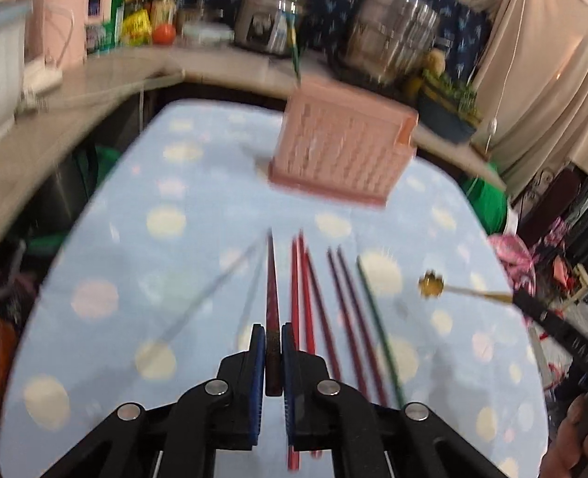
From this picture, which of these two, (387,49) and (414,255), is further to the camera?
(387,49)

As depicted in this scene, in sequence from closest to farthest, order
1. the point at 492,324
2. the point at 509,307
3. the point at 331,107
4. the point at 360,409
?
the point at 360,409, the point at 331,107, the point at 492,324, the point at 509,307

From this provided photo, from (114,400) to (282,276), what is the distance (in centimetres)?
20.1

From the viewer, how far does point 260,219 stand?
0.339 meters

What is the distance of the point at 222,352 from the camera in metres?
0.224

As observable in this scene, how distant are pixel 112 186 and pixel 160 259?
0.451 ft

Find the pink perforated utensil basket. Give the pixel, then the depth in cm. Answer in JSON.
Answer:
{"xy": [342, 150], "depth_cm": 35.4}

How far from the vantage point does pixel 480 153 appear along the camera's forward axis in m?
0.876

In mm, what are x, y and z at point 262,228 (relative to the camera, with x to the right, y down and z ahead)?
(-36, -13, 331)

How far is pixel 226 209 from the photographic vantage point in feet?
1.099

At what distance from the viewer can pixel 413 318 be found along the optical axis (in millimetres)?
308

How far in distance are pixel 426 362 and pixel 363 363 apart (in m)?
0.084

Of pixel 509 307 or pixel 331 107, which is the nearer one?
pixel 331 107

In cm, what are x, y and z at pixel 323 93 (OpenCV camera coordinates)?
(3.6, -16.5, 29.5)

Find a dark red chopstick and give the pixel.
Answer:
(272,290)

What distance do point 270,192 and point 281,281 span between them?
139mm

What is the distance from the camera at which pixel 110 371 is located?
0.178 m

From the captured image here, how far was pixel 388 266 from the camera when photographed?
35.0cm

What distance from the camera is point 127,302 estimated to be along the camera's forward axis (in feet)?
0.730
